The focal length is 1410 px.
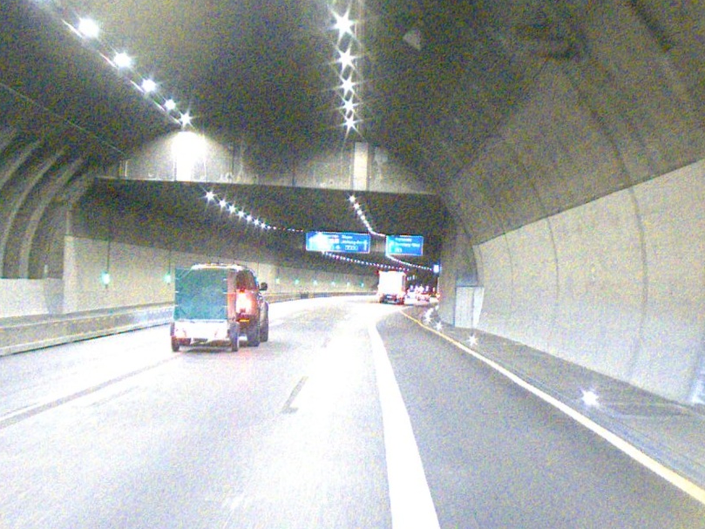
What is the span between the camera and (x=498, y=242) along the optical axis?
147 ft

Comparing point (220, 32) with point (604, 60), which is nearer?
point (604, 60)

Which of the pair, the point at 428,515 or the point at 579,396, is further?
the point at 579,396

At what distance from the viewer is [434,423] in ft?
54.4

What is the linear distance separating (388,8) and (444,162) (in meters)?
16.4

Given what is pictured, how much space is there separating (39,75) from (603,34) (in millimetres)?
22998

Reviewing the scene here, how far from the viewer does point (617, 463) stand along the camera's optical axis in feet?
42.3

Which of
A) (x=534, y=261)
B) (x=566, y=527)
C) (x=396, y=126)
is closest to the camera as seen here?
(x=566, y=527)

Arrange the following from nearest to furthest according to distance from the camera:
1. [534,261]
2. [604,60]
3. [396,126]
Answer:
[604,60], [534,261], [396,126]

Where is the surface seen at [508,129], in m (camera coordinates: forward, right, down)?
(30.37, 3.38, -2.79)

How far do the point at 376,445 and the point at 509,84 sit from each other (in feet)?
45.3

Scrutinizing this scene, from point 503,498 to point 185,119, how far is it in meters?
44.8

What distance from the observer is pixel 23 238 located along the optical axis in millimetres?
51699

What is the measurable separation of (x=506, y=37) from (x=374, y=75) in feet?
50.4

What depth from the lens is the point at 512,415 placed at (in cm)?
1768

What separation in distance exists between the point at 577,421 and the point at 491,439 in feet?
7.61

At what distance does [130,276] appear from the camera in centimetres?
7135

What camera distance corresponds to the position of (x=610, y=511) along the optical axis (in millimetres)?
10064

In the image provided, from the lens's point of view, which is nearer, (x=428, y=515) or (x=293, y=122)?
(x=428, y=515)

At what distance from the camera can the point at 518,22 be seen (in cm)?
2220

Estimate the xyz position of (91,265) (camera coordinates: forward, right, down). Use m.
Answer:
(61.17, -11.24, 0.02)

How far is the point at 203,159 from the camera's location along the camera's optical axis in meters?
56.0

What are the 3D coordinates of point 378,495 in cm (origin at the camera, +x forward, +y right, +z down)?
(1060, 20, 166)
